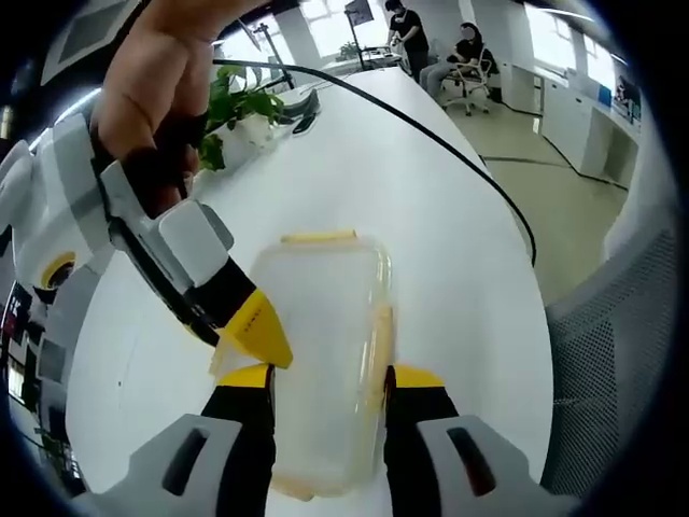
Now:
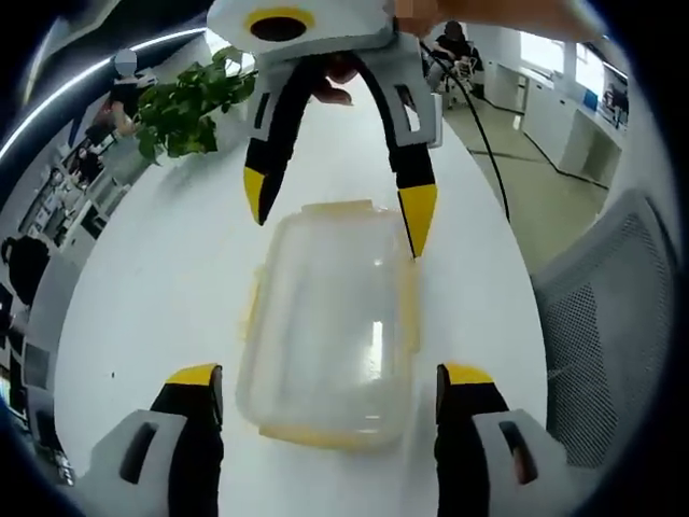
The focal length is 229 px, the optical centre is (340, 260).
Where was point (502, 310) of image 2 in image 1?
[507, 348]
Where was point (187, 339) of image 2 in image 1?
[186, 358]
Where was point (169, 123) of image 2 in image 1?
hidden
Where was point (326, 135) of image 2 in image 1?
[332, 149]
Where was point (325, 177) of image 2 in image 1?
[326, 195]
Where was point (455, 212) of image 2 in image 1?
[462, 232]
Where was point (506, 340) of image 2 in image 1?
[508, 383]
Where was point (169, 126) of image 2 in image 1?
hidden
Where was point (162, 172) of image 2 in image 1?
hidden
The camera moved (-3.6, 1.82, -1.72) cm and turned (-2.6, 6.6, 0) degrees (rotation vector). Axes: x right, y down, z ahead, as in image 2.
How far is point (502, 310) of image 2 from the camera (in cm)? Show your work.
Match in image 1: (507, 348)
Lens distortion: too large to triangulate
Depth: about 18.1 cm
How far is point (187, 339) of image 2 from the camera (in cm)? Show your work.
Match in image 1: (186, 358)
Lens distortion: too large to triangulate
Depth: about 22.5 cm
